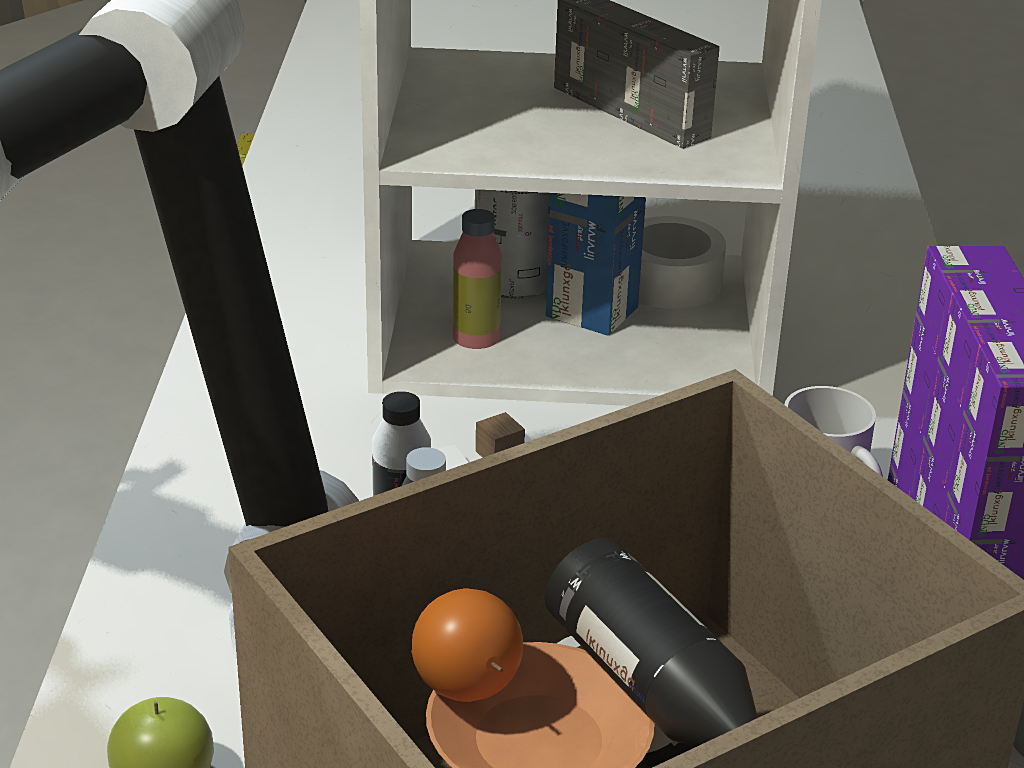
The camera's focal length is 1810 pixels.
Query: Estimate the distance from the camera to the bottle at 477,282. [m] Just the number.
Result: 1.67
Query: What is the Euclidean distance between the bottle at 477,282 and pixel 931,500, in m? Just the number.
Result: 0.49
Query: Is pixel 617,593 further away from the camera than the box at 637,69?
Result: no
